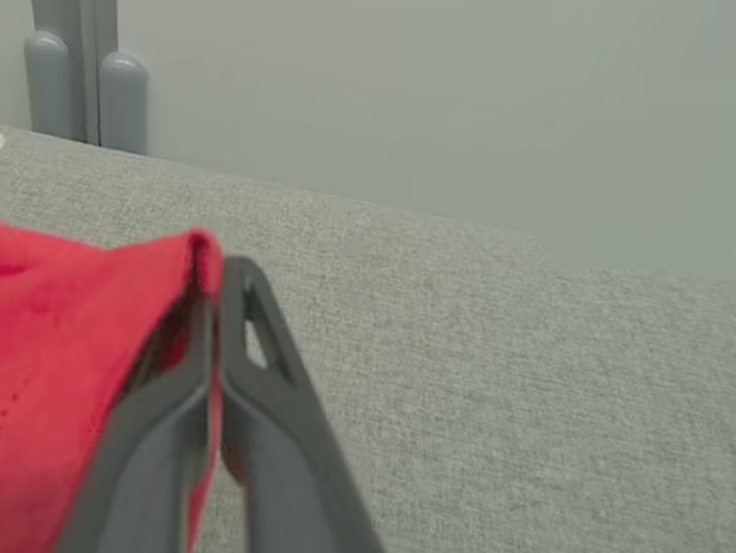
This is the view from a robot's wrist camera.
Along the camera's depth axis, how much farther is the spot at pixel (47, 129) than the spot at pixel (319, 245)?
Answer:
about 31.9 cm
